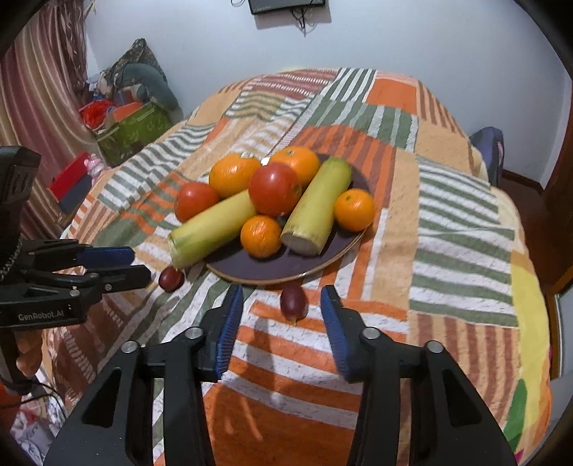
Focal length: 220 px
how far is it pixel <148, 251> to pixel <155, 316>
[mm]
approx 94 millimeters
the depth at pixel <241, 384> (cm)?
Somewhere near 12.4 centimeters.
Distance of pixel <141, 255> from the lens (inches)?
It's roughly 9.0 inches from the lens.
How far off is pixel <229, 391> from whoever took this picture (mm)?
Its depth is about 122 millimeters.
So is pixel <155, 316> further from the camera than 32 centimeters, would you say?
no
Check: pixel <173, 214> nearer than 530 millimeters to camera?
yes
